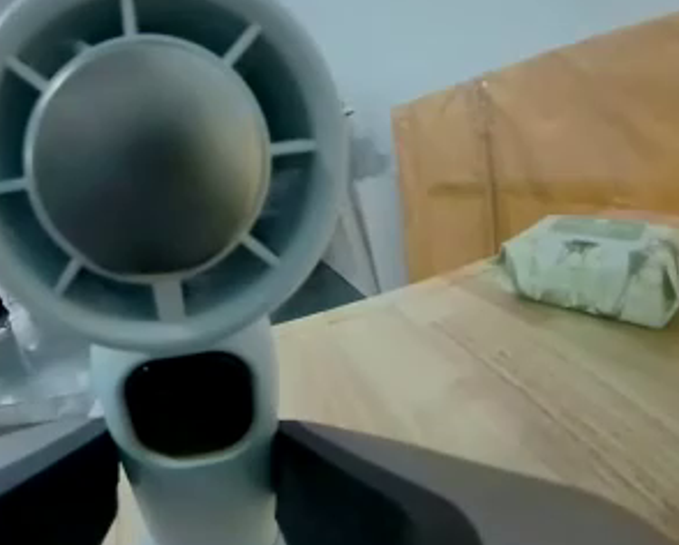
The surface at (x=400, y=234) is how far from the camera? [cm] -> 127.3 centimetres
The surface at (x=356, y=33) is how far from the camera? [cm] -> 123.5 centimetres
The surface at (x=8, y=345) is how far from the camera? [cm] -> 167.1 centimetres
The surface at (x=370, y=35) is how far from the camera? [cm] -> 116.3 centimetres
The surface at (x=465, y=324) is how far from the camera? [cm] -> 34.8 centimetres
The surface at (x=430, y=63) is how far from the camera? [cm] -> 95.9 centimetres
